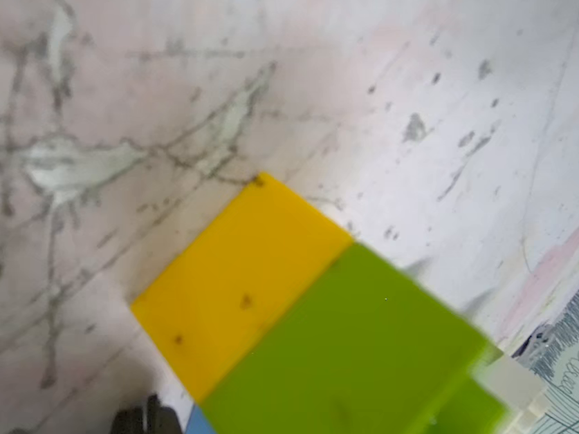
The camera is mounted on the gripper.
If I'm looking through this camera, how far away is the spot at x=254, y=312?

7.0 cm.

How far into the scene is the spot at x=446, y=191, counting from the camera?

15.4 cm.

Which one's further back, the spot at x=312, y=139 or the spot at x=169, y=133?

The spot at x=312, y=139.

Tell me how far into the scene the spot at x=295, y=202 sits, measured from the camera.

7.8 cm.

